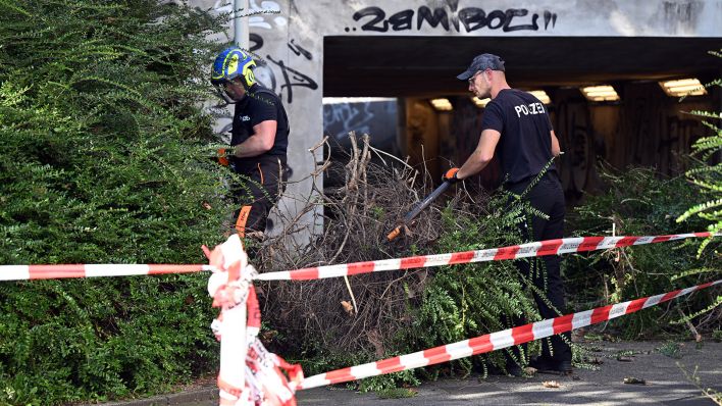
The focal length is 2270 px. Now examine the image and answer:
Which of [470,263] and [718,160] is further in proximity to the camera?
[718,160]

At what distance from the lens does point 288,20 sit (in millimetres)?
22219

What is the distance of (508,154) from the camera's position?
14.0 metres

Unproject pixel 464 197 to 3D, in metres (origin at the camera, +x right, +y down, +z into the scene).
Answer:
(0.64, -0.03, 14.09)

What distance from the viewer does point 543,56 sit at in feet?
89.3

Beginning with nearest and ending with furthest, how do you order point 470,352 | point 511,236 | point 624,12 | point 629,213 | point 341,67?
point 470,352
point 511,236
point 629,213
point 624,12
point 341,67

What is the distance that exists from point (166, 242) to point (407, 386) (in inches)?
69.1

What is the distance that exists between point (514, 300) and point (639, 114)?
2319cm

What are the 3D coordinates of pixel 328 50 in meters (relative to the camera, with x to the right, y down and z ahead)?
(-0.36, -1.71, 25.39)

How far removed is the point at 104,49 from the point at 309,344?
219 centimetres

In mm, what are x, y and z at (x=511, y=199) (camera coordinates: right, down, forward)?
(924, -22, 13930)

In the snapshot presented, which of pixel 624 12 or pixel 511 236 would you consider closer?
pixel 511 236

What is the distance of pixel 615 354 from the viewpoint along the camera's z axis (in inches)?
608

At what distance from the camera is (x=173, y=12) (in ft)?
51.5

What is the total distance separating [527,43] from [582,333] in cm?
773

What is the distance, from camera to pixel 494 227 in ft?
44.7

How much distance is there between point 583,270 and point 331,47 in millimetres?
6884

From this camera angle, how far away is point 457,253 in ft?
40.8

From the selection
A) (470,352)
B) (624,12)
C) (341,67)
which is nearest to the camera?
(470,352)

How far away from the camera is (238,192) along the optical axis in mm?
15461

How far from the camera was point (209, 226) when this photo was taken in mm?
12930

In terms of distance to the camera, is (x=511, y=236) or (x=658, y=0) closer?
(x=511, y=236)

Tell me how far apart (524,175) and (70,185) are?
3.11m
